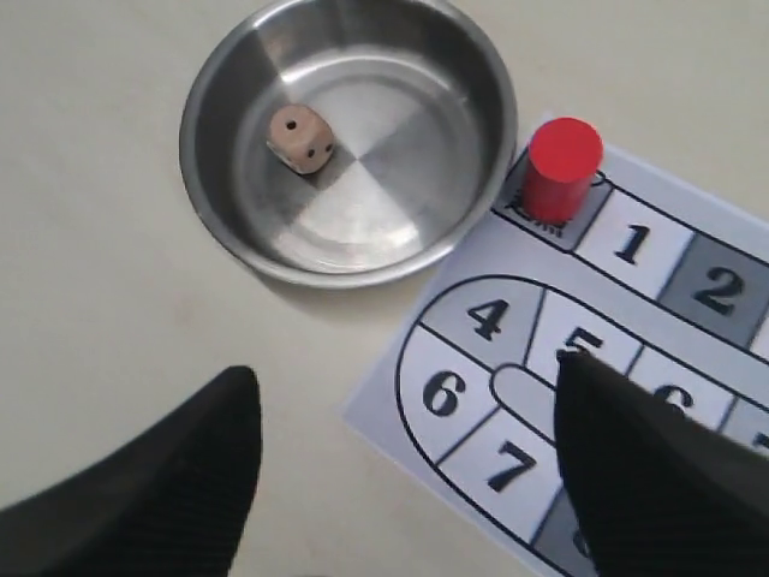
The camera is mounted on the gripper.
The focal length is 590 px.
1. For my lab report, what is the width of the die seen at [300, 138]? Reply in plain English.
Maybe 3.9 cm.
2. Camera-to-die seen at [300, 138] range? Reply in plain English.
Depth: 32.6 cm.
